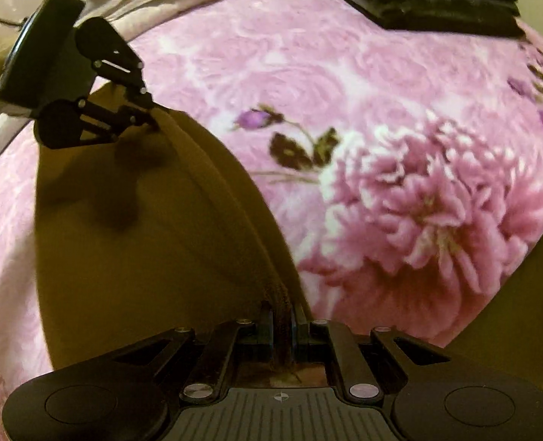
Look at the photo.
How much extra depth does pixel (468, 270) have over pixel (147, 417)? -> around 0.137 m
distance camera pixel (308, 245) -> around 0.213 m
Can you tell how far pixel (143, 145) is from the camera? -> around 0.232 m
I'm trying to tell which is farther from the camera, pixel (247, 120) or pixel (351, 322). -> pixel (247, 120)
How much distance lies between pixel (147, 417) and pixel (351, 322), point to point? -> around 0.164 m
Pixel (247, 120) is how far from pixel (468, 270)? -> around 0.254 m
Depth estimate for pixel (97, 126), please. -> around 0.219 m
